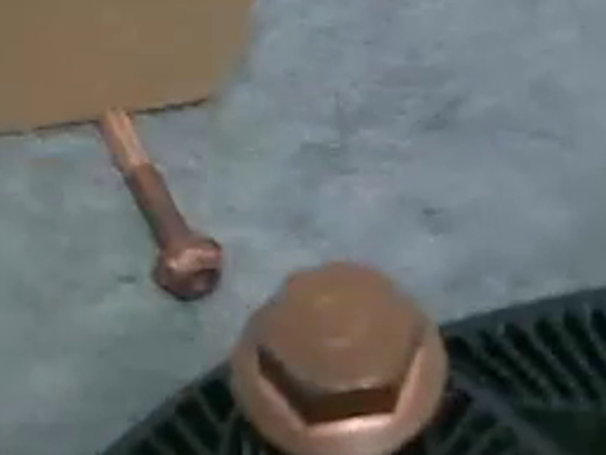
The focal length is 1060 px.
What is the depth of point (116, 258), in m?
0.312
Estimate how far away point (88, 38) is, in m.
0.316
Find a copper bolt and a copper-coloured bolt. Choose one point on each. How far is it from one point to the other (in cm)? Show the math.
Copper bolt: at (189, 265), depth ≈ 30.0 cm
Copper-coloured bolt: at (340, 361), depth ≈ 10.9 cm
Offset across the image ≈ 5.3 cm
Depth offset = 30.0 − 10.9 = 19.1 cm
Total distance = √(offset across the image² + depth offset²) = √(5.3² + 19.1²) = 19.8 cm
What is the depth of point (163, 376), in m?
0.291
